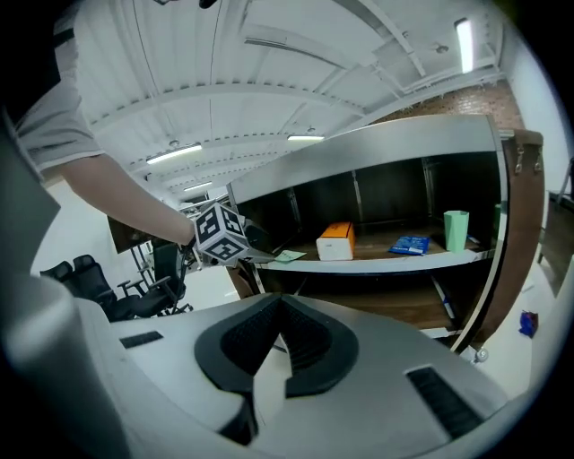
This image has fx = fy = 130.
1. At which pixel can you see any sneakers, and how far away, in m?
I can't find the sneakers in this picture.
2. Estimate the real-world distance between the point at column 221, row 216 and the blue packet at column 410, row 243. (Unit: m)
about 0.466 m
